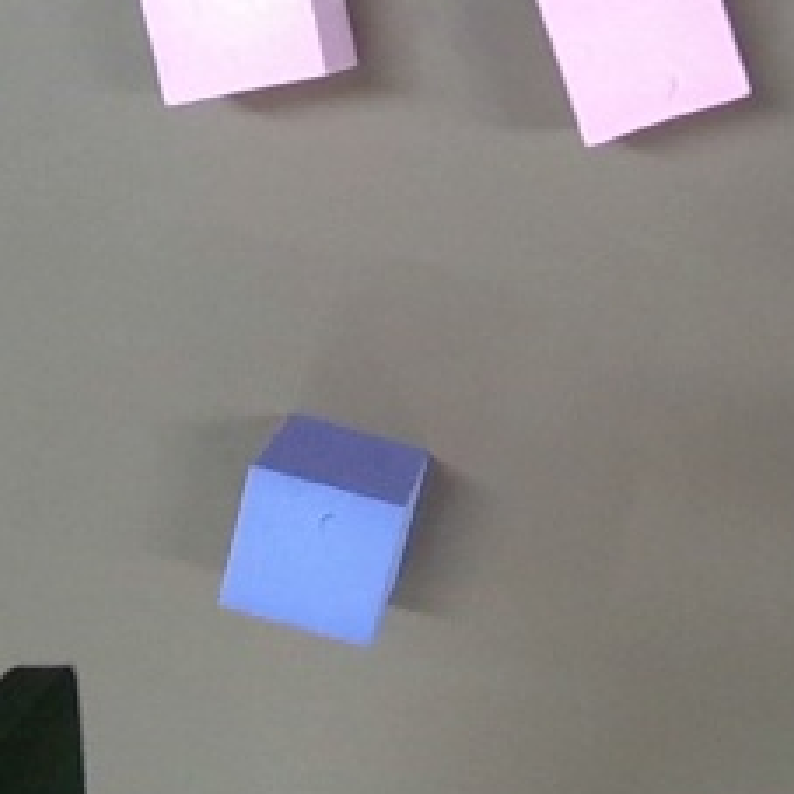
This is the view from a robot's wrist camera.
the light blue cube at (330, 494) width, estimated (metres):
0.06
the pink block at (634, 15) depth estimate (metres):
0.47
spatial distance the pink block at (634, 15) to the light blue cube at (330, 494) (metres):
0.21
